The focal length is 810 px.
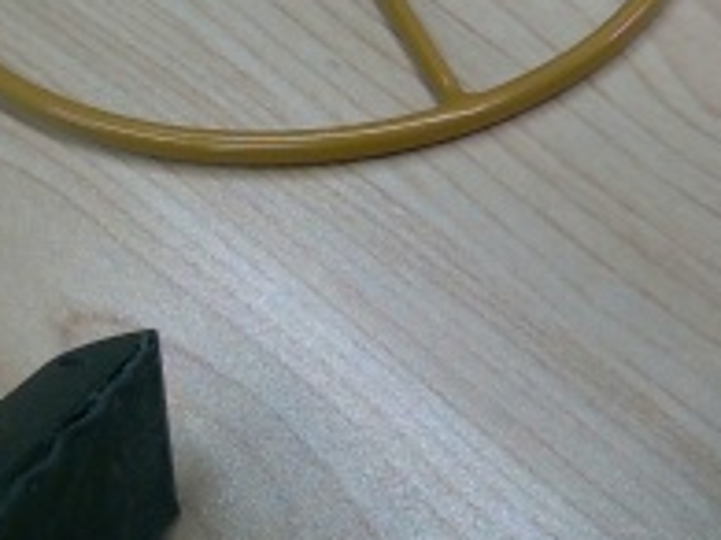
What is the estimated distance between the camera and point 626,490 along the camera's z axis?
9.5 centimetres

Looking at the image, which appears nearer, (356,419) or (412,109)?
(356,419)

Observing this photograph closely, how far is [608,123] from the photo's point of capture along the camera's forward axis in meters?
0.127

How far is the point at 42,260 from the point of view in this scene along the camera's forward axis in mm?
121

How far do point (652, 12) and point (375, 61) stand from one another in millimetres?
49

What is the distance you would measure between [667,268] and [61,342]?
0.280 feet

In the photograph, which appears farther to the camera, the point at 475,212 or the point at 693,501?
the point at 475,212

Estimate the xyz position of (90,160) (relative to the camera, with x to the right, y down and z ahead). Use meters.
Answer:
(-0.042, -0.017, 0.131)

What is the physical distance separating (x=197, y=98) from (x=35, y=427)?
79 millimetres

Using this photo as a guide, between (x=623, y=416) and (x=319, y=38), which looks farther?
(x=319, y=38)

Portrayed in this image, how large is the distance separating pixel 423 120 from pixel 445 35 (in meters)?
0.023

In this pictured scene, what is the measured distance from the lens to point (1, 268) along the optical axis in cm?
12.1

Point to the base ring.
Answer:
(297,127)

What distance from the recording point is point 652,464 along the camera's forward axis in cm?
9.7

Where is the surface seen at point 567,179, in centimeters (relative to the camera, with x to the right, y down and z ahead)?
(3.2, -1.4, 12.2)

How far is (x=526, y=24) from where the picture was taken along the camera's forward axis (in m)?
0.140

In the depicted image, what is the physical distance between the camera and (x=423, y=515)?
0.096m

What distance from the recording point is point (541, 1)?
14.3 cm
